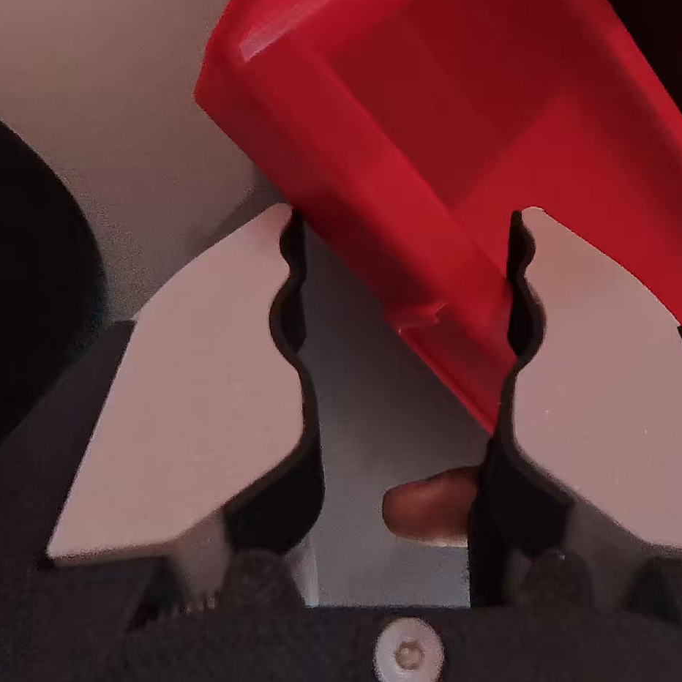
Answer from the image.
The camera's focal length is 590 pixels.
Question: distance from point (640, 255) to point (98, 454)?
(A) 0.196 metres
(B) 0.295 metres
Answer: A

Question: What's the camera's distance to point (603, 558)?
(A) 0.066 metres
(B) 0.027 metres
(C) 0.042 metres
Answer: A

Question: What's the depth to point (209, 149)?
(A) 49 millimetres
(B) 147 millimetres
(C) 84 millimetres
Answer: B

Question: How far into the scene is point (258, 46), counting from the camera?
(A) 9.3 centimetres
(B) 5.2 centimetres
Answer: A

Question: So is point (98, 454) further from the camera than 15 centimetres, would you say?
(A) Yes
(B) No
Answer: B

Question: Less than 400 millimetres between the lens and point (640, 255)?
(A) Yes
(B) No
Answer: A

